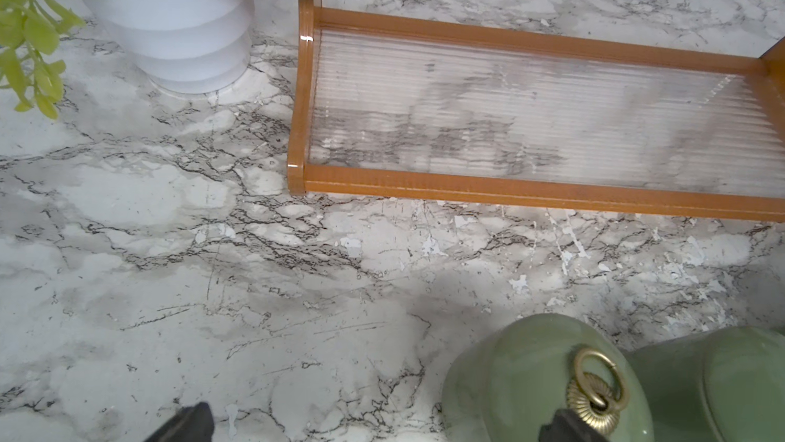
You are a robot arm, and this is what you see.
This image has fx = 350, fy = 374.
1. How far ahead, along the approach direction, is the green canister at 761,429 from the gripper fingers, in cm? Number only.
3.7
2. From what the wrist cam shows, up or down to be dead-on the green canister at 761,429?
down
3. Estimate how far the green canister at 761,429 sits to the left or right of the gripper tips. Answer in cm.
right by 17.2
